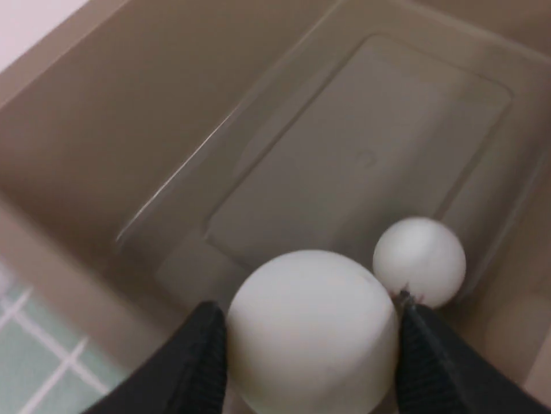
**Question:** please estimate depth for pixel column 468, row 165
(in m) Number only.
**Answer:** 0.294

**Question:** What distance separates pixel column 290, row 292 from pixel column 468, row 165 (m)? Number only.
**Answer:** 0.214

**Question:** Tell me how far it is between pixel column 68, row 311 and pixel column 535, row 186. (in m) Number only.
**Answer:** 0.242

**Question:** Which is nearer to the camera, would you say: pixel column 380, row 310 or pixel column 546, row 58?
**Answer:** pixel column 380, row 310

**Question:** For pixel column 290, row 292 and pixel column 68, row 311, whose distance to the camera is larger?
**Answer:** pixel column 68, row 311

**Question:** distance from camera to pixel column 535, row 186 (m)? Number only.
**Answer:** 0.282

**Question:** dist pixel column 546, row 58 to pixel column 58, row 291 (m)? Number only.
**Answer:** 0.309

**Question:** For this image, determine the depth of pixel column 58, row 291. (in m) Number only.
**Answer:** 0.173

